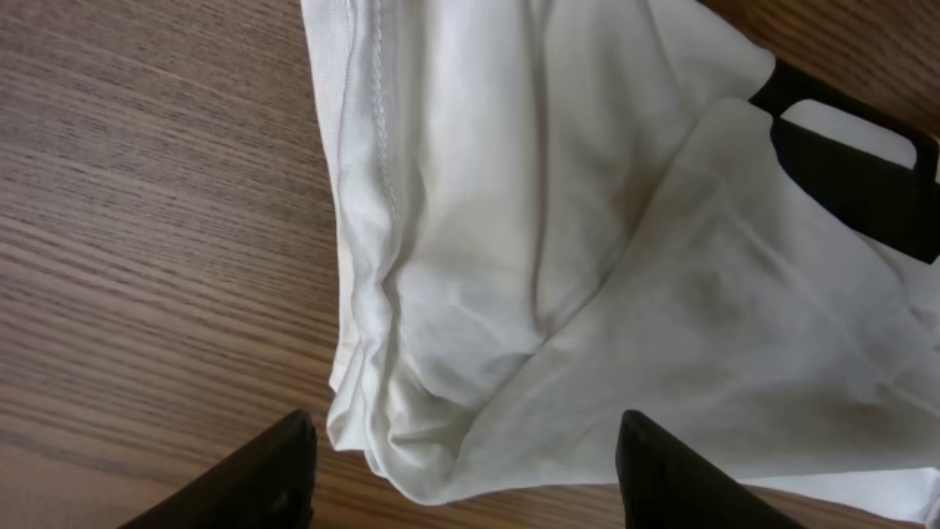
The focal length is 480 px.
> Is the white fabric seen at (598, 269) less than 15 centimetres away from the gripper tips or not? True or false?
True
